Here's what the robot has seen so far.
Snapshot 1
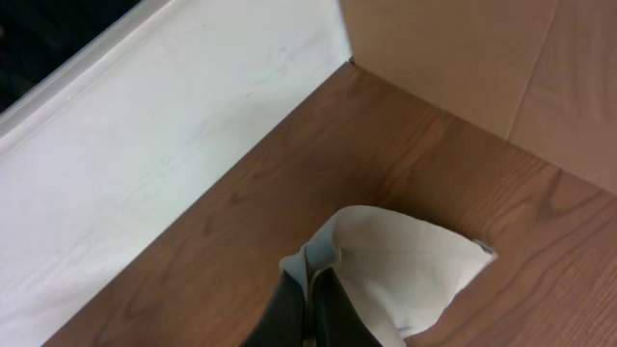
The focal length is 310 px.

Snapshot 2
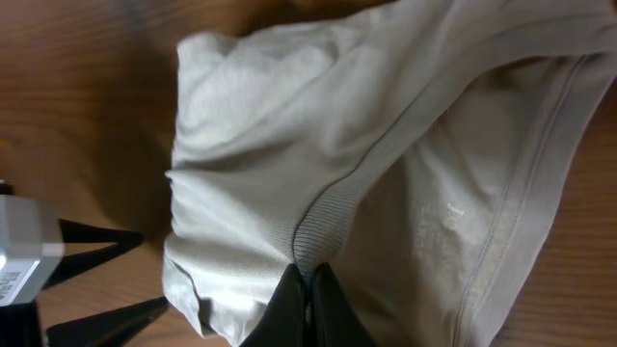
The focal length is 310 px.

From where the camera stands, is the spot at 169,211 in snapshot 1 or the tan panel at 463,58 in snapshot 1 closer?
the tan panel at 463,58 in snapshot 1
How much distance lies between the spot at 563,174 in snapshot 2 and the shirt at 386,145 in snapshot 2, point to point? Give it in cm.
~7.9 cm
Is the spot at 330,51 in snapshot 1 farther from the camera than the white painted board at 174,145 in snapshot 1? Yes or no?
yes
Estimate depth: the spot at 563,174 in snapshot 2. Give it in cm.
~13.8 cm
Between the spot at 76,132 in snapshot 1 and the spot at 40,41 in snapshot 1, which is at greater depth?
the spot at 40,41 in snapshot 1
